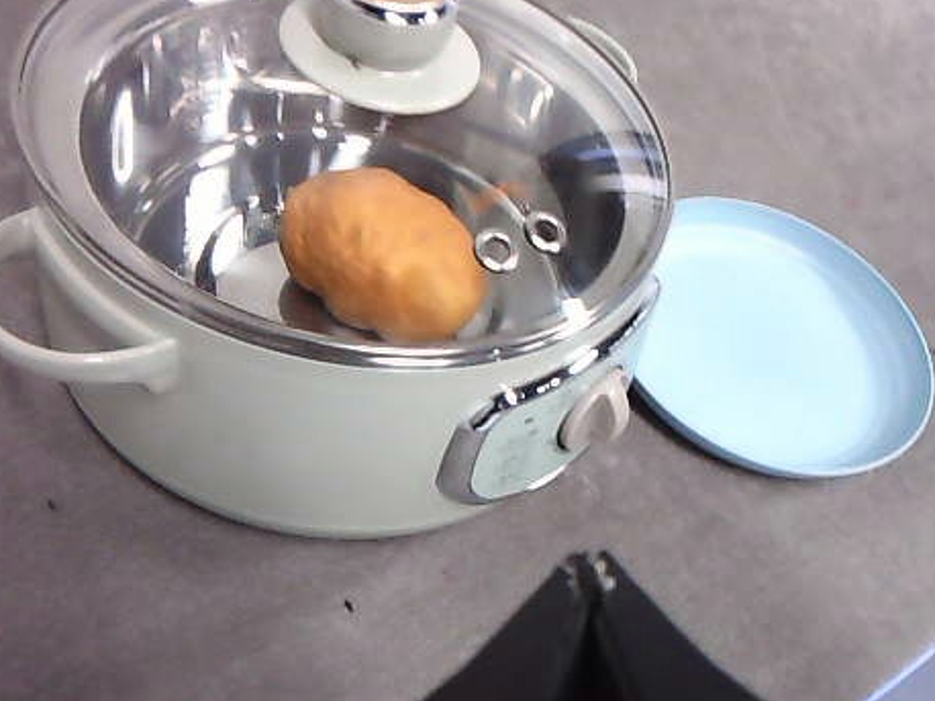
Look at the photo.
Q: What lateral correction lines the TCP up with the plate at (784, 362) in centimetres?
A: Just about 11.2 cm right.
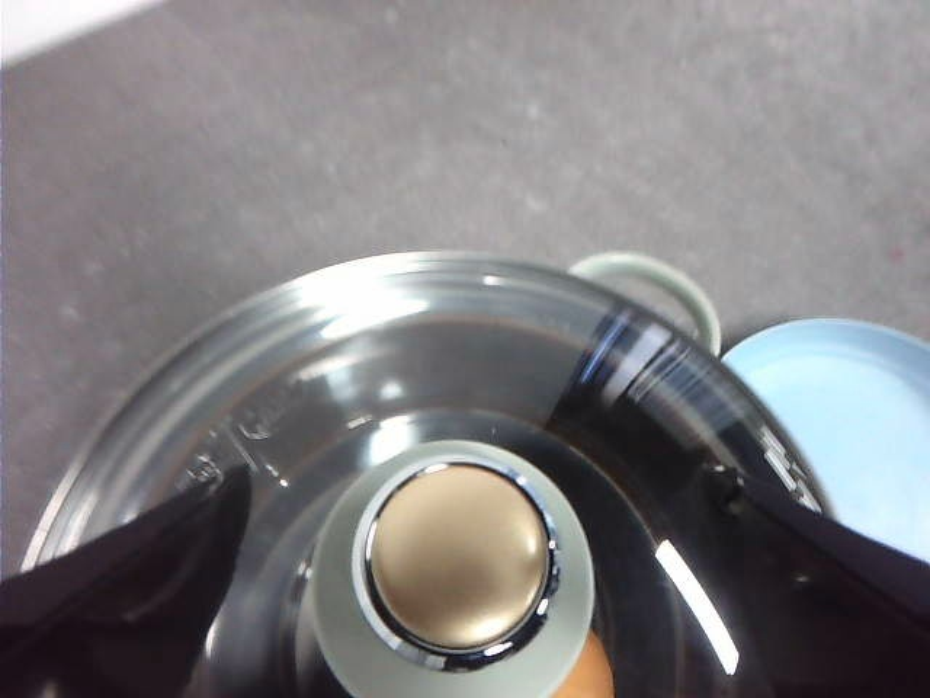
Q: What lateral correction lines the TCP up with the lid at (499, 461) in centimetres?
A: Just about 0.6 cm right.
